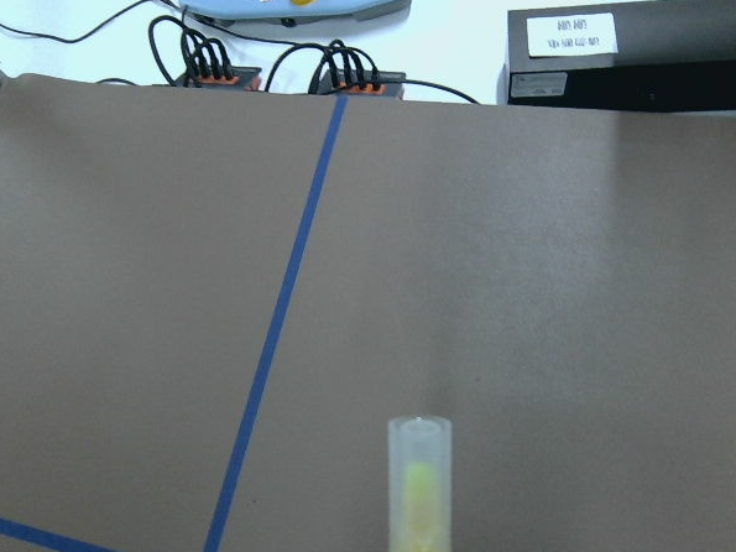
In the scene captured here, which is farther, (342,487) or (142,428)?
(142,428)

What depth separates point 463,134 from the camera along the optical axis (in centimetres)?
47.8

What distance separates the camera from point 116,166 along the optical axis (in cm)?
52.9

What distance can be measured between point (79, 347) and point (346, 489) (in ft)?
0.809

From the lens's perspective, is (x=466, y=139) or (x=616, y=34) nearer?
(x=466, y=139)

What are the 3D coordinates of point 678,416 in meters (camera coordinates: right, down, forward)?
(0.199, 0.090, 0.363)

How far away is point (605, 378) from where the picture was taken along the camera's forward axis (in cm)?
38.0

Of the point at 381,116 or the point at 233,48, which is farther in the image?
the point at 233,48

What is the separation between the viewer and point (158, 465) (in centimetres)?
40.8

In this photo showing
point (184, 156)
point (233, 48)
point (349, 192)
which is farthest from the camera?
point (233, 48)

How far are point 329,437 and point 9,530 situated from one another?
9.52 inches

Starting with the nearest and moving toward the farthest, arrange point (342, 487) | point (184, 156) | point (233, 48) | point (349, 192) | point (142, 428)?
point (342, 487)
point (142, 428)
point (349, 192)
point (184, 156)
point (233, 48)

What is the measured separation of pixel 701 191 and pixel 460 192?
177 mm

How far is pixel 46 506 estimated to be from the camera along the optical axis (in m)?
0.409

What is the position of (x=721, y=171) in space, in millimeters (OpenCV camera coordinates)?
(264, -78, 425)

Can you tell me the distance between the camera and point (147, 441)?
1.367ft

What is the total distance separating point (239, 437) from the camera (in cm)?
40.6

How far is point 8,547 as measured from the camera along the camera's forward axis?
40.1 centimetres

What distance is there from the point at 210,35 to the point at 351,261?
1.462 ft

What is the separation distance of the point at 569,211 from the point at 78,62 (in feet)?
2.190

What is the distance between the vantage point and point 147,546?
1.266ft

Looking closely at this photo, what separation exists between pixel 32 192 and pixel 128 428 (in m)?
0.259

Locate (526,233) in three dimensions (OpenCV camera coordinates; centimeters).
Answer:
(12.0, -3.2, 43.2)
